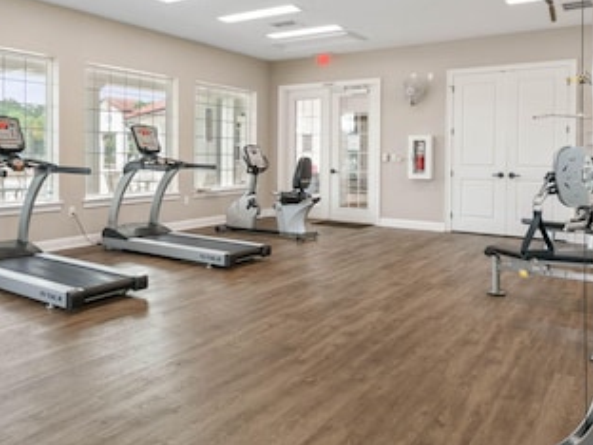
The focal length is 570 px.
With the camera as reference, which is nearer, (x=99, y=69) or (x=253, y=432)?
(x=253, y=432)

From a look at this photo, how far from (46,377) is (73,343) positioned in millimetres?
529

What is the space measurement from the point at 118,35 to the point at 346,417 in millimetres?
5865

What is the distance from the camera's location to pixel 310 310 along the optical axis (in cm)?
433

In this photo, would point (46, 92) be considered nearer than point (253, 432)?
No

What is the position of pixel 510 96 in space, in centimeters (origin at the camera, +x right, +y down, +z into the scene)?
(291, -180, 834)

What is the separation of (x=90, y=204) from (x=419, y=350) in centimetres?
452

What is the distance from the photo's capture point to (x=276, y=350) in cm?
344

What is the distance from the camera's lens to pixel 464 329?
4.05m

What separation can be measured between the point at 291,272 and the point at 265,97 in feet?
17.0

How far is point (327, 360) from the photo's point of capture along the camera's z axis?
333cm

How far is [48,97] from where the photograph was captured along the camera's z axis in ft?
20.1

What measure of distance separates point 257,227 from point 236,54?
296 centimetres

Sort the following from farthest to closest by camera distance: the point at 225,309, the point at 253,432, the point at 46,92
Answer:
the point at 46,92 → the point at 225,309 → the point at 253,432

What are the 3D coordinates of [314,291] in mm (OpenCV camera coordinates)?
(118, 556, 4923)

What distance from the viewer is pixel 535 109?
823 cm

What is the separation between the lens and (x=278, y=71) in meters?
10.0

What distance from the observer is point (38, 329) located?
3.58 m

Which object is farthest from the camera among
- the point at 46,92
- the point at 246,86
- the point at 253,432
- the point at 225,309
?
the point at 246,86

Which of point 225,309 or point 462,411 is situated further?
point 225,309

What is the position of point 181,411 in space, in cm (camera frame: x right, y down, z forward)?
(-52, 82, 258)

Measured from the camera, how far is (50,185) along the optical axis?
20.4 ft

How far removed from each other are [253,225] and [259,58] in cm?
326
